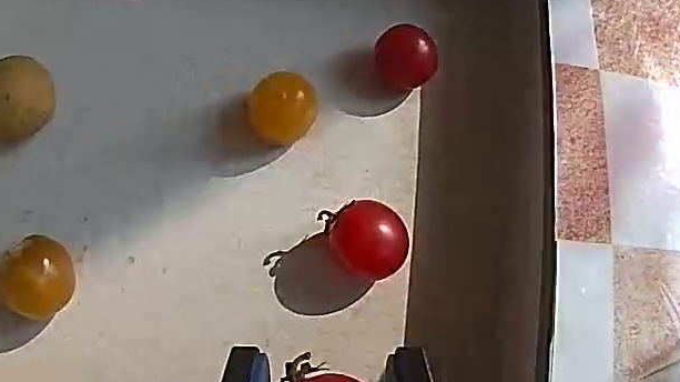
Input: Which image direction, left or right, takes a centred tool toward the round tan fruit at (10, 97)?
Output: Left.
Input: From the camera's view, which way should the round tan fruit at (10, 97) not be slid if it is meant to get closer to the red cherry tomato at (367, 237) sideways: left or right?
Output: Left.
